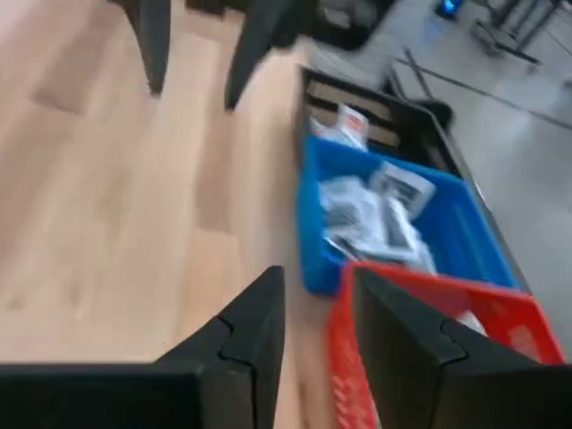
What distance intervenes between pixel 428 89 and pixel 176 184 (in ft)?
9.832

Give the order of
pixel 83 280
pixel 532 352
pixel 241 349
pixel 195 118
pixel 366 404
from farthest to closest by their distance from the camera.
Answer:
pixel 195 118
pixel 532 352
pixel 83 280
pixel 366 404
pixel 241 349

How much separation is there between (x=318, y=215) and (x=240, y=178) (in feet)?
0.327

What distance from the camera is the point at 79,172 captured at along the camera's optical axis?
0.267 m

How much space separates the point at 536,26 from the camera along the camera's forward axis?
4065 mm

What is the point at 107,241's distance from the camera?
243 mm

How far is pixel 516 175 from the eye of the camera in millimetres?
2546

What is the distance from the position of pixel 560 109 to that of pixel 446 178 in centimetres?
430.5

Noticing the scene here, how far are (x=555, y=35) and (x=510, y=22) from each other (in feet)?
2.774

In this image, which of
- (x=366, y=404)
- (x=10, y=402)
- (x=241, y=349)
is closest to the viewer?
(x=10, y=402)

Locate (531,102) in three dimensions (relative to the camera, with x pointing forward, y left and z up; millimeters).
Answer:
(3580, -2238, 1023)

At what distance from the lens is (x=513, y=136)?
115.42 inches

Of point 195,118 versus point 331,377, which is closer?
point 331,377

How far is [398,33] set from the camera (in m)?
0.448

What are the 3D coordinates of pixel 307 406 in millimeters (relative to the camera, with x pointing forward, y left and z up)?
(227, -12, -111)

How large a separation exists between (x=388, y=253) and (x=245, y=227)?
107mm

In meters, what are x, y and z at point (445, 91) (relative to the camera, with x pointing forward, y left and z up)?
(2.997, -1.214, 0.938)

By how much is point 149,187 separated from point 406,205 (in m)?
0.207

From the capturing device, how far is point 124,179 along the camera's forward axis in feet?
0.910

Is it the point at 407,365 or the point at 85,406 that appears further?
the point at 407,365

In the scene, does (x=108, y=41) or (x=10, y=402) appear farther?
(x=108, y=41)

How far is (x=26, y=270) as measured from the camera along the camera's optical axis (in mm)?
214

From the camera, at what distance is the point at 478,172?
237.9 centimetres
